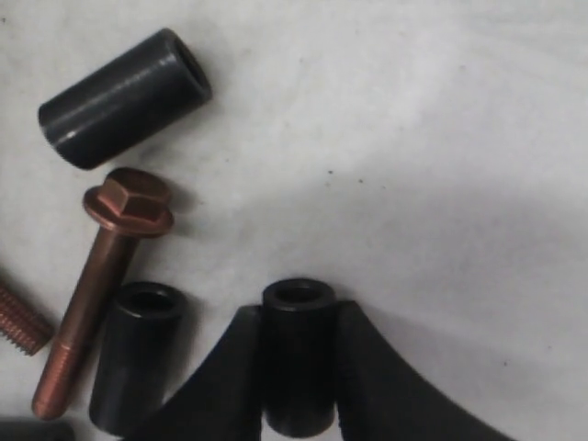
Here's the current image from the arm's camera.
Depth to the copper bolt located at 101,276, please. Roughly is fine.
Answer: I'd say 10 cm.
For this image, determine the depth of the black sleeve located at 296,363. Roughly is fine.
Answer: It's about 10 cm away.
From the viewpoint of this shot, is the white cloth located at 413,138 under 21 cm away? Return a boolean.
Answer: true
